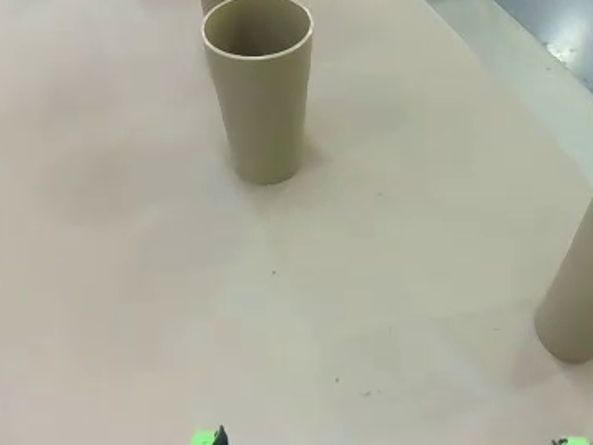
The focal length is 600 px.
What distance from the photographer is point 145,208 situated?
54.8cm

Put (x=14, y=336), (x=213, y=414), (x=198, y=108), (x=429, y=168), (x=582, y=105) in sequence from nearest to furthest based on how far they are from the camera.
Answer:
(x=213, y=414), (x=14, y=336), (x=429, y=168), (x=198, y=108), (x=582, y=105)

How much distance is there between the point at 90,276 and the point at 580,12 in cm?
240.5

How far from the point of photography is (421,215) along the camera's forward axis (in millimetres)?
537

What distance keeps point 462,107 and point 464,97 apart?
0.02m

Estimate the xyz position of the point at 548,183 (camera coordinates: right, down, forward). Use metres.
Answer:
(0.251, -0.041, 0.556)

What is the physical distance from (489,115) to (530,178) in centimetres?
9.2

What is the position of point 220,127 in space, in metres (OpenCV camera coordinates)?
(-0.079, -0.098, 0.605)

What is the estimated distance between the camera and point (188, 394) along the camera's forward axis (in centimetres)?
44.4

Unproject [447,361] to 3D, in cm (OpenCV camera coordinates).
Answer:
(12.0, 11.0, 45.4)

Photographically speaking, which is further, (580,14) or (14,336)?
(580,14)

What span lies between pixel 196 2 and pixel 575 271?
584 millimetres

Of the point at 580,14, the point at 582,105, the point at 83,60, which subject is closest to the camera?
the point at 83,60

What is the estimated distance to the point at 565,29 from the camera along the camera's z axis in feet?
7.07

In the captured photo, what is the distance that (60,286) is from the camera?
1.646ft

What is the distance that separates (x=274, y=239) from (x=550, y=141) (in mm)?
313

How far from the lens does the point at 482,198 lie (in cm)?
54.6

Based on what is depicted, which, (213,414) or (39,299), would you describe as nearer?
(213,414)

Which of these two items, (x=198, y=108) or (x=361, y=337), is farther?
(x=198, y=108)

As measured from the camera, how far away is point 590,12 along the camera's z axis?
223.9 cm

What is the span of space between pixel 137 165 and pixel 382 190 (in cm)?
24.3

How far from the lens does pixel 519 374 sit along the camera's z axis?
0.45m

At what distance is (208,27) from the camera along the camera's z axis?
0.46 meters
